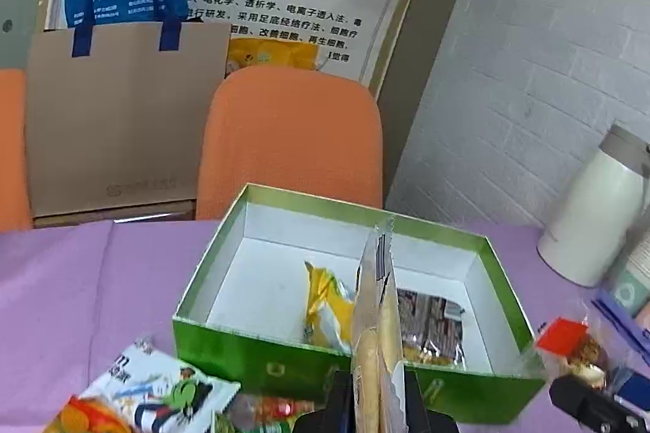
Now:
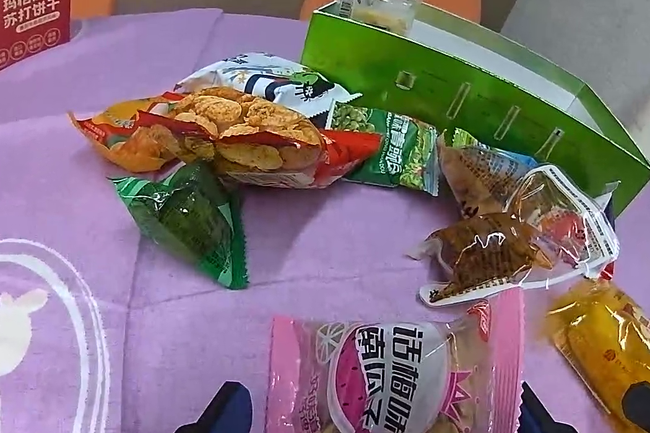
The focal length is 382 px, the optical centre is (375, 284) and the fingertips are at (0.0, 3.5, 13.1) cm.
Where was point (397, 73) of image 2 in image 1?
[266, 364]
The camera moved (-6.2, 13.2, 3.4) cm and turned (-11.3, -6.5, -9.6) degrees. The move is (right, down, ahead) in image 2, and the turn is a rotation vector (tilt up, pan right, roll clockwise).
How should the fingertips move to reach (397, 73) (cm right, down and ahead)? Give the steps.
Same point in image 1: (266, 364)
Lens distortion: too large to triangulate
Depth ≈ 22.1 cm
Right of the camera ≈ 1.4 cm
Down from the camera ≈ -13.7 cm
Offset = (right, down, depth) - fingertips = (1.4, -13.7, 22.1) - (0.0, 3.5, 13.1) = (1.4, -17.2, 9.0) cm
Would the fingertips close on that exact spot? no
